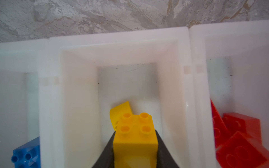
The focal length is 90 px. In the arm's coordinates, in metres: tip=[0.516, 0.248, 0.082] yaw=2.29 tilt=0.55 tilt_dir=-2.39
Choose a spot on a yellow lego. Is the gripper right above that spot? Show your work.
Yellow lego: pixel (135, 138)
Going straight down, the gripper lands at: (134, 135)
Error right in the image ≈ 0.002 m
Error up in the image ≈ 0.009 m (measured in the arm's xy plane; from this camera angle, the point appears below the landing spot)
Image right, in the arm's axes = (cos(yaw), sin(yaw)) = (cos(2.29), sin(2.29)) = (-0.659, 0.752)
Image up, in the arm's axes = (-sin(yaw), cos(yaw)) = (-0.752, -0.659)
Move = error right * image right + error up * image up = 0.002 * (-0.659, 0.752) + 0.009 * (-0.752, -0.659) = (-0.008, -0.004) m
New position = tip + move = (0.516, 0.248) + (-0.008, -0.004) = (0.508, 0.244) m
Length of the move = sqrt((-0.008)^2 + (-0.004)^2) = 0.009 m
Lined up (within 0.02 m)? 0.009 < 0.02, so yes
